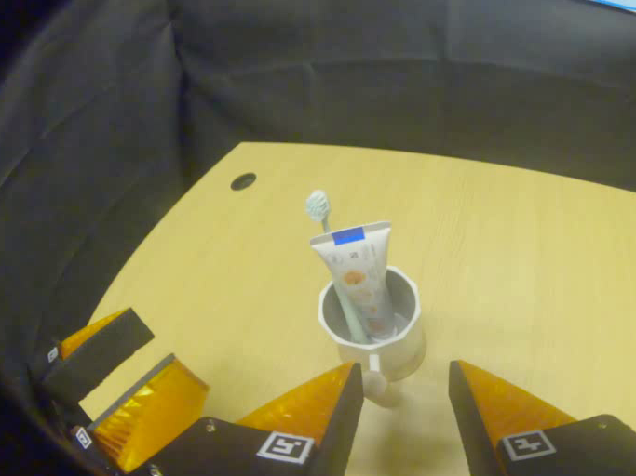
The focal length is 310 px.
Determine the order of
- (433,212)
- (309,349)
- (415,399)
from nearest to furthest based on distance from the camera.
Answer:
(415,399) < (309,349) < (433,212)

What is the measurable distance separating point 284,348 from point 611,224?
0.486 meters

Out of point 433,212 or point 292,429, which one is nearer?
point 292,429

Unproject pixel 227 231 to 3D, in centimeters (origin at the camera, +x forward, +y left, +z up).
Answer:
(48.3, 15.2, 1.1)

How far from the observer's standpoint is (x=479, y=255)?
12.68 inches

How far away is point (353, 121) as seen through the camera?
0.598 metres

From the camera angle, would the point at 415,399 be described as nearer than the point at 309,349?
Yes

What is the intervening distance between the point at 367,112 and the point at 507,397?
0.601 meters

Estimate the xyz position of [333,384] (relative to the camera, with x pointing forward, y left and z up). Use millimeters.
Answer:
(124, -3, -76)

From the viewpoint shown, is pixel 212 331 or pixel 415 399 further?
pixel 212 331

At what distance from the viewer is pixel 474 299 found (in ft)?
0.934

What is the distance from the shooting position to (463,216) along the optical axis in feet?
1.222

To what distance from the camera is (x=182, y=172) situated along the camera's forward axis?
35.18 inches

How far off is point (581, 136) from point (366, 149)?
406 mm

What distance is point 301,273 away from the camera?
38.2 cm

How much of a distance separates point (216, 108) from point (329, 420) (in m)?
0.931

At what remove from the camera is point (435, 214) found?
38.9 cm

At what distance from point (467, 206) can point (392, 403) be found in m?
0.312

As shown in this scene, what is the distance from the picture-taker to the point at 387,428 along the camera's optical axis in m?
0.223

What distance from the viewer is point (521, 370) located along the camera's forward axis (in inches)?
8.37

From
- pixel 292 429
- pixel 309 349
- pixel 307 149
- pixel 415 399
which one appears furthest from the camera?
pixel 307 149

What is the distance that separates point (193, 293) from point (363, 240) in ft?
1.097

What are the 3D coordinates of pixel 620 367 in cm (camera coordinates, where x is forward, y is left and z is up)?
(15.7, -29.3, -16.2)
